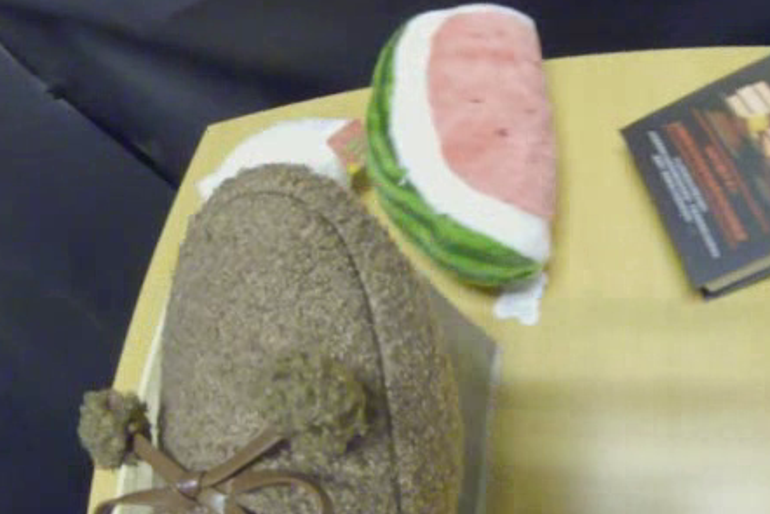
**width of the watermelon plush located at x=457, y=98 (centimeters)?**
About 14.2 centimeters.

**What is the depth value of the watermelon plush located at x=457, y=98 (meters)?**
Roughly 0.399 meters from the viewpoint.

